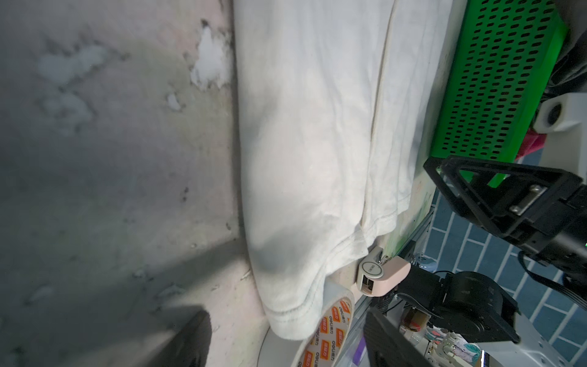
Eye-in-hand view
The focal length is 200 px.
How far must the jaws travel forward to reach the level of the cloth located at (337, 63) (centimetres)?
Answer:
6.2 centimetres
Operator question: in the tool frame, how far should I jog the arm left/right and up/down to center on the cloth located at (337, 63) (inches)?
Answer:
1.1 inches to the right, then 3.9 inches up
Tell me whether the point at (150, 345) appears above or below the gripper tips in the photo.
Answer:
below
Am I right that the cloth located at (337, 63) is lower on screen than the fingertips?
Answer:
no
